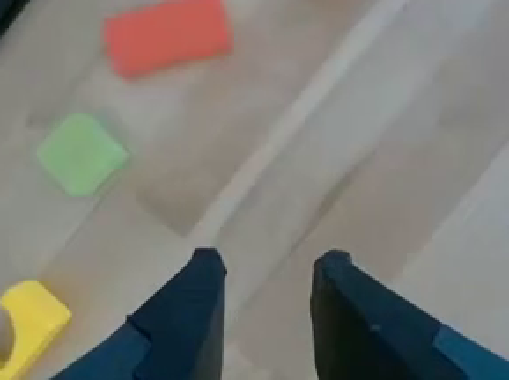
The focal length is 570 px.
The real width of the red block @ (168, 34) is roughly 32mm.
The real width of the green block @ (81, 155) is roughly 39mm.
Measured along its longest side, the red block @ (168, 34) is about 62mm.
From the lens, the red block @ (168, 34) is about 288mm away.
